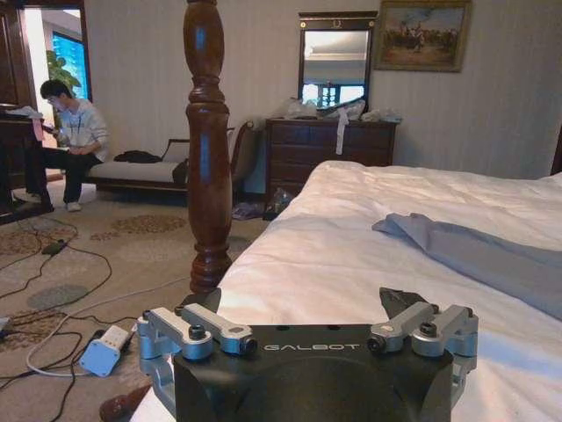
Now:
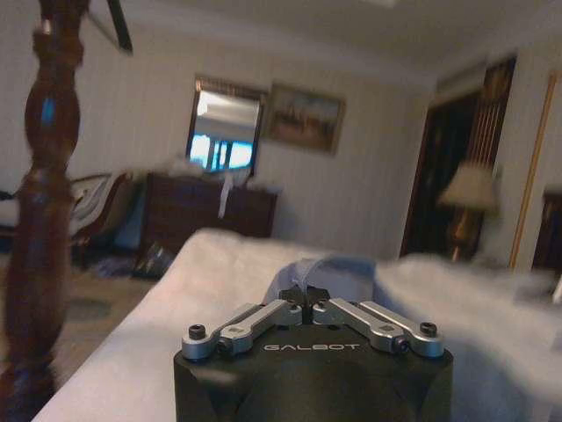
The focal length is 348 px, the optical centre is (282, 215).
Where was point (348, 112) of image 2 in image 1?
[475, 14]
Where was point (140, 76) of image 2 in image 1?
[247, 26]
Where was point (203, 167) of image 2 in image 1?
[316, 107]
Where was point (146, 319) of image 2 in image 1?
[297, 211]
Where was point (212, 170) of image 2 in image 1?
[326, 108]
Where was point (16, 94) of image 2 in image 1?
[151, 69]
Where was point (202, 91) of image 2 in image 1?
[307, 31]
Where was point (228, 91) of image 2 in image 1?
[334, 26]
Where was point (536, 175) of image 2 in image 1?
out of view
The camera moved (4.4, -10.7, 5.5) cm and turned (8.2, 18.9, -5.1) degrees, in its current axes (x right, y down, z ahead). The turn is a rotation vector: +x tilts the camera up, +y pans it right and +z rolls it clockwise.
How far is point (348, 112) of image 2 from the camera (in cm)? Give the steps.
In image 1: (475, 14)
Lens distortion: small
With the camera's turn undone = (475, 14) rotated by (-8.2, -18.9, 5.1) degrees = (349, 104)
Parallax in y = 104 - 112 = -8 px, too small to triangulate
Estimated depth ≈ 374.5 cm
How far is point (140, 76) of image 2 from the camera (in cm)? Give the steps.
In image 1: (247, 26)
Lens distortion: small
With the camera's turn undone = (247, 26) rotated by (-8.2, -18.9, 5.1) degrees = (145, 67)
Parallax in y = 67 - 76 = -9 px, too small to triangulate
Estimated depth ≈ 339.2 cm
